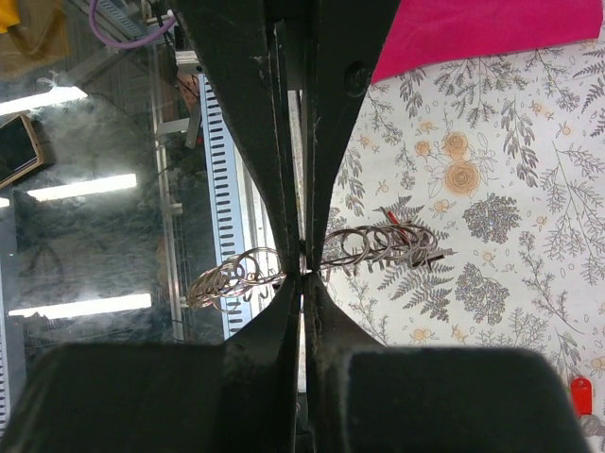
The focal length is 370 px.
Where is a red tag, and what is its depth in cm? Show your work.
Position in the image: (580, 386)
Opposite edges: (579, 378), (585, 413)
Size in the image = sqrt((585 - 579)^2 + (413 - 378)^2) = 36 px
Actual size: about 3.8 cm
Depth = focal length * actual size / size in the image = 370 * 3.8 / 36 = 39.1 cm
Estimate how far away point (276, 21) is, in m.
0.09
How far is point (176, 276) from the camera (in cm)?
49.1
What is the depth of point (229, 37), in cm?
8.7
